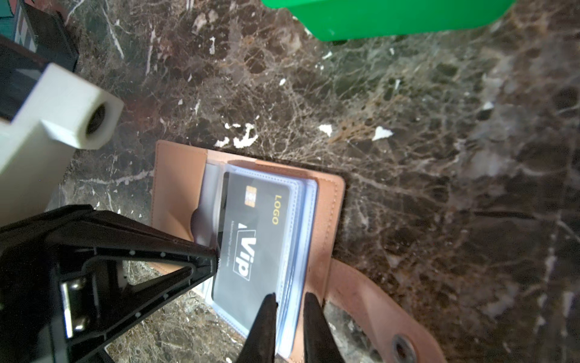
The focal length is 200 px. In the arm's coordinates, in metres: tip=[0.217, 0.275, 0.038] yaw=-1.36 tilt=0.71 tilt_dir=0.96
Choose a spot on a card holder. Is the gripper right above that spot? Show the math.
Card holder: pixel (326, 220)
Going straight down, the gripper lands at: (302, 289)
Error right in the image ~ 0.013 m
Error up in the image ~ 0.035 m
Image right, in the arm's axes = (cos(yaw), sin(yaw)) = (cos(-1.36), sin(-1.36)) = (0.209, -0.978)
Image up, in the arm's axes = (-sin(yaw), cos(yaw)) = (0.978, 0.209)
Move = error right * image right + error up * image up = 0.013 * (0.209, -0.978) + 0.035 * (0.978, 0.209) = (0.037, -0.005) m
Goal = tip + move = (0.217, 0.275) + (0.037, -0.005) = (0.254, 0.270) m
Length of the move = sqrt(0.037**2 + (-0.005)**2) = 0.037 m
Lined up (within 0.02 m)? 0.037 >= 0.02, so no
